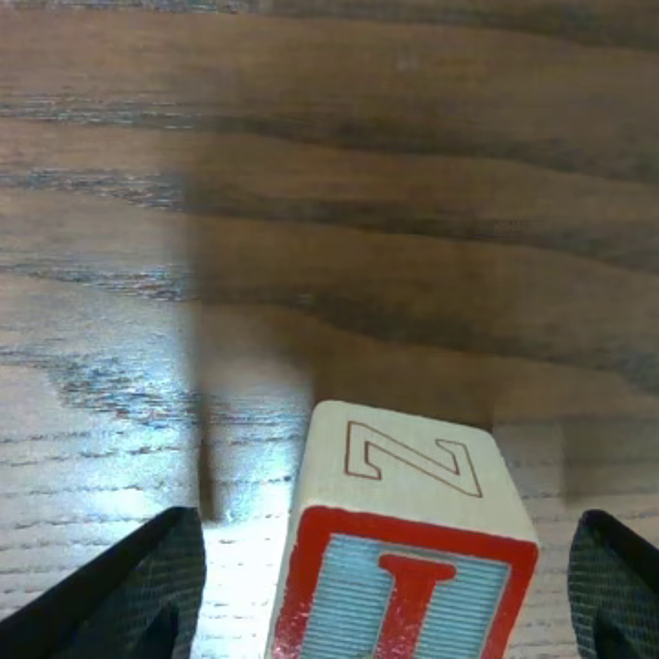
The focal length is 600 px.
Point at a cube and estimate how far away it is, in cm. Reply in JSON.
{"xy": [410, 550], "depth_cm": 7.1}
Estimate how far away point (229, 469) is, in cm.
10.2
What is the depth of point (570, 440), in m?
0.10
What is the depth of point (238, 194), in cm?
8.9
